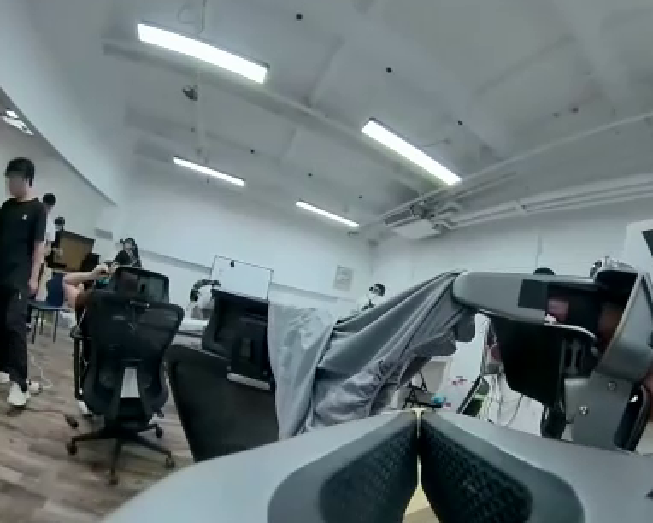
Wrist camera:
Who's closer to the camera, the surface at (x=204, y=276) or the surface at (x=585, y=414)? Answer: surface at (x=585, y=414)
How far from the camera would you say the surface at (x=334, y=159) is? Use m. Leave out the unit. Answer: 4.39
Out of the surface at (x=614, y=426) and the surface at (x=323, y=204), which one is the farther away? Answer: surface at (x=323, y=204)
